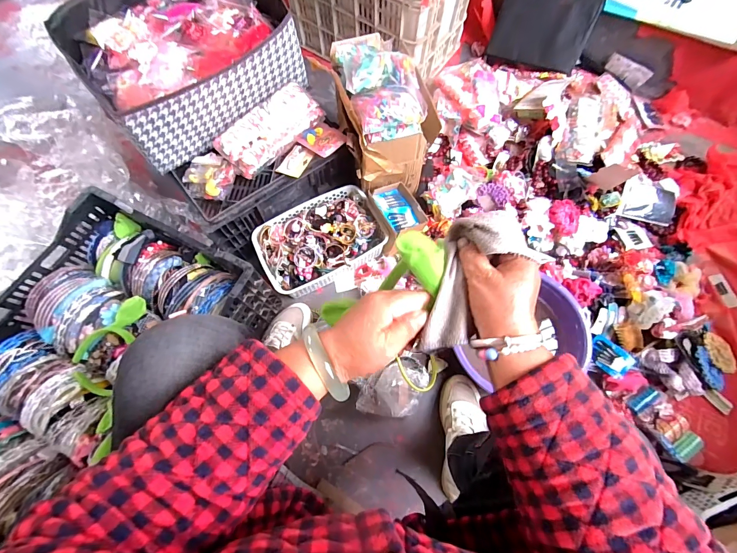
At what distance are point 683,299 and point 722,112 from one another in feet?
2.62

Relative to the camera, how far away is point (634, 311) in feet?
2.48

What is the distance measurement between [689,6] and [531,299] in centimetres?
137.7

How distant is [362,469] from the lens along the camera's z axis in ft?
2.33

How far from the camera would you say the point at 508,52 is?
111.0 centimetres

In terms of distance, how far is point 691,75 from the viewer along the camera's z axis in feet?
3.35

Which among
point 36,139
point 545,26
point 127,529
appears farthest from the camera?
point 545,26

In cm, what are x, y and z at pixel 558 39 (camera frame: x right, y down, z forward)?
(59.8, -74.3, 104.2)

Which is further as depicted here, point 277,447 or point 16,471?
point 16,471

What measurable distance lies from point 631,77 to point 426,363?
116.1 cm

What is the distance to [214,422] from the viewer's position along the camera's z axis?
25.2cm

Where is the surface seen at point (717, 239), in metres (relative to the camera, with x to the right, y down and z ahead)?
(0.966, -0.103, 0.918)

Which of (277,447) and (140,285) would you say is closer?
(277,447)

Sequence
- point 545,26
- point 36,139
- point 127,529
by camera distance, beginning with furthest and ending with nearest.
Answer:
1. point 545,26
2. point 36,139
3. point 127,529

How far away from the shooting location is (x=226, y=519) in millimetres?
250

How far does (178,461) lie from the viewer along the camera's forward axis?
0.24 meters

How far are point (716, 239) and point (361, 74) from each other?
1.05 meters

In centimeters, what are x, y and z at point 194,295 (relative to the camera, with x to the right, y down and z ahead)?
(-34.1, 3.8, 65.0)

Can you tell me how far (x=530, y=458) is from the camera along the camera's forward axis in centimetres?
25.6

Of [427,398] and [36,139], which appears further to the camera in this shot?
[36,139]

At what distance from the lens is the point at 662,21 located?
963mm

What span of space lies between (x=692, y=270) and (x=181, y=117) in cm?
122.6

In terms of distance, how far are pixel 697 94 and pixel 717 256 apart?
556 mm
